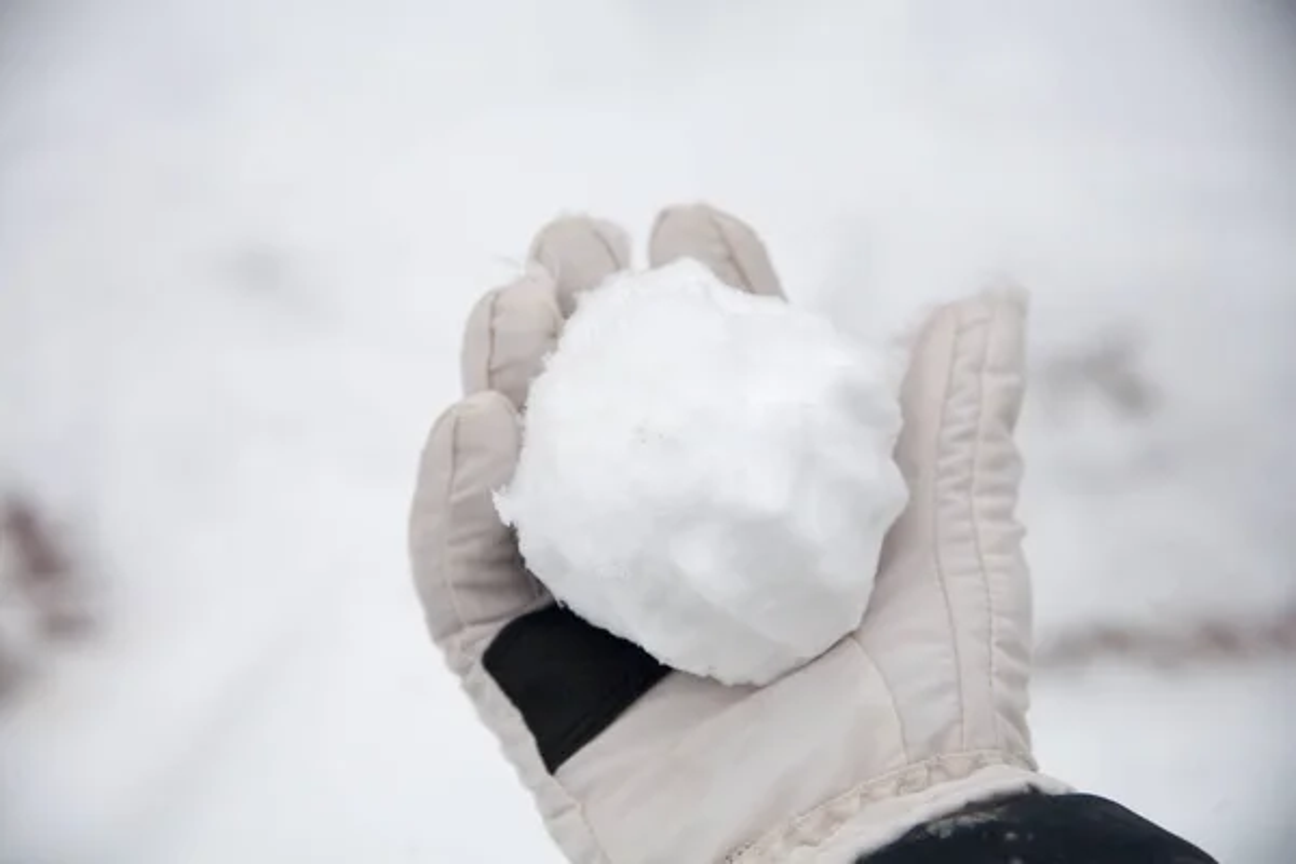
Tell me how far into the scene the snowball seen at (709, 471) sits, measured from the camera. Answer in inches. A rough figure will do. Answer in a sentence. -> In this image, the depth of the snowball seen at (709, 471) is roughly 16 inches.
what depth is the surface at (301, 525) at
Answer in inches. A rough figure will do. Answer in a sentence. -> In this image, the depth of the surface at (301, 525) is roughly 22 inches.
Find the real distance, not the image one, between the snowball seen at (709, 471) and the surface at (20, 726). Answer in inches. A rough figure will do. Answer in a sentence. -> The 3D distance between the snowball seen at (709, 471) and the surface at (20, 726) comes to 9 inches.
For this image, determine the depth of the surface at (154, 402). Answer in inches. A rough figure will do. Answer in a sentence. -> Relative to the camera, the surface at (154, 402) sits at a depth of 23 inches.
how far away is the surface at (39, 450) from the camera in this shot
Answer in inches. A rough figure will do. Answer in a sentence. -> The surface at (39, 450) is at a depth of 23 inches.
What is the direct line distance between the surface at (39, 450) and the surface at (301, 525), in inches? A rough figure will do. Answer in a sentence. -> The real-world distance between the surface at (39, 450) and the surface at (301, 525) is approximately 3 inches.
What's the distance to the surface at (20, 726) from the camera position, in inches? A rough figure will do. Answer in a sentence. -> The picture puts the surface at (20, 726) at a depth of 21 inches.
